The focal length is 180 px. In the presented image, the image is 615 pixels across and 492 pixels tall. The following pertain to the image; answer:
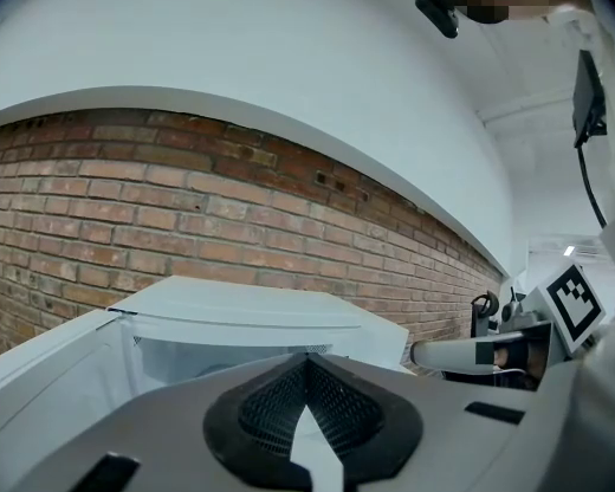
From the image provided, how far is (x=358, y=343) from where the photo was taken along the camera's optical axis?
261 millimetres

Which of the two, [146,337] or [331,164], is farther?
[331,164]

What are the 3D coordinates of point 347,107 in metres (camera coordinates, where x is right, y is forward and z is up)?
(0.114, 0.449, 0.403)

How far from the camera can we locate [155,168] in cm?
38.1

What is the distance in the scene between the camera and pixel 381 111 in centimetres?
50.3

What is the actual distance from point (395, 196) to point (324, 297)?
0.567m

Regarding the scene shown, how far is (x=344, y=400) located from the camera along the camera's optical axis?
0.208ft

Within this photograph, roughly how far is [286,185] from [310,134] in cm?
16.1

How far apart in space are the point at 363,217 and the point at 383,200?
0.449 ft

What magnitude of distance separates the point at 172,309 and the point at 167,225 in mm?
319

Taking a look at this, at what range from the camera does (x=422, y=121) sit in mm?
600

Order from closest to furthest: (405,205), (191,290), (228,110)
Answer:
(191,290) → (228,110) → (405,205)

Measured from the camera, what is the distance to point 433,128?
2.082 ft

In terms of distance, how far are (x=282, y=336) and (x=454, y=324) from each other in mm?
1497

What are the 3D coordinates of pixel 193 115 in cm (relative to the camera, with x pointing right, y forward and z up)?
(-32.9, 41.7, 39.4)

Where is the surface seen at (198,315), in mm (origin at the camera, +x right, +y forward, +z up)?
(-134, 187, -82)

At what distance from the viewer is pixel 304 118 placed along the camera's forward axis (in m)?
0.401

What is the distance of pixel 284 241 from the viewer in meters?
0.528

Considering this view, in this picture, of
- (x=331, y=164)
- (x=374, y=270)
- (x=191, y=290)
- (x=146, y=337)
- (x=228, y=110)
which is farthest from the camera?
(x=374, y=270)

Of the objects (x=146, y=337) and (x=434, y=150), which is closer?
(x=146, y=337)

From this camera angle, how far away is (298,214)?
0.547 metres

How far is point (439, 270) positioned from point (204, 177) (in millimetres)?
1184

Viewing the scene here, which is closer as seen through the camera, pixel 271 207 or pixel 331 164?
pixel 271 207
